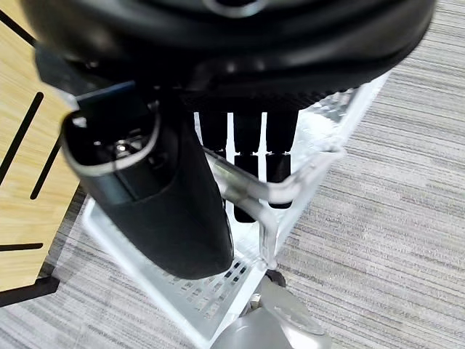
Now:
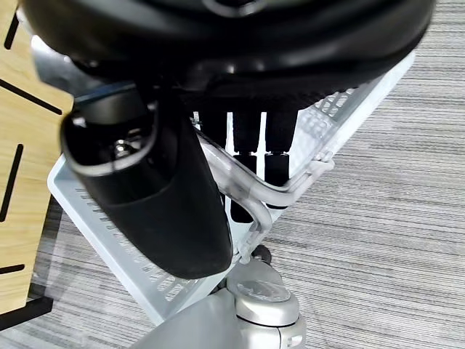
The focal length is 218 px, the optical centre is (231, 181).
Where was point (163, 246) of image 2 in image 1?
on the gripper
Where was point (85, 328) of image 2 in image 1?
[87, 316]
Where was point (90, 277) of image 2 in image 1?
[101, 266]
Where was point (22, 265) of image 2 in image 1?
[41, 244]
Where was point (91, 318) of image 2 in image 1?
[94, 307]
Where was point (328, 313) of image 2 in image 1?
out of view
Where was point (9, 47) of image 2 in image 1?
hidden
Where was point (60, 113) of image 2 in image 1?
hidden
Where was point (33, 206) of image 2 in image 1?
[63, 189]
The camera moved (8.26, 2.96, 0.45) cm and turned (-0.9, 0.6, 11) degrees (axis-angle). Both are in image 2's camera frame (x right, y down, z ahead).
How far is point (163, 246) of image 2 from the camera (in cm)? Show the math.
Match in image 1: it moves with the camera, so can't triangulate
Depth ≈ 6.6 cm
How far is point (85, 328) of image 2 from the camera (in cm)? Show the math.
Match in image 1: (87, 316)
Lens distortion: small
Without the rotation = (87, 316) rotated by (0.9, -0.6, -11) degrees = (113, 337)
Disparity in x = 113 − 85 = 28 px
Pixels from centre = 113 − 231 = -118 px
Depth = (focal length × move right − pixels from centre × move ahead) / disparity = (218 × 8.26 − (-118) × 0.45) / 28 = (1800.68 − (-53.1)) / 28 = 1853.78 / 28 = 66.2 cm
